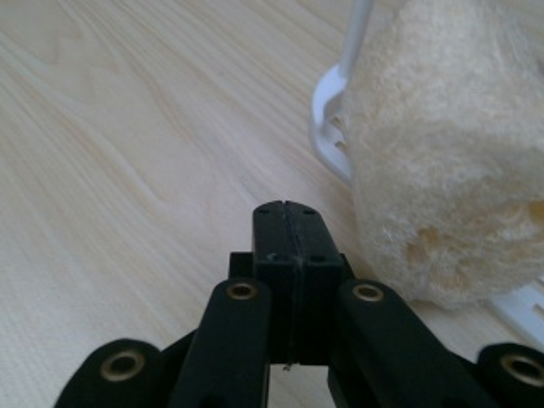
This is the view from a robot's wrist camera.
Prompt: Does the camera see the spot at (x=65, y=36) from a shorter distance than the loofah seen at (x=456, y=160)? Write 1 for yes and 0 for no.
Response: 0

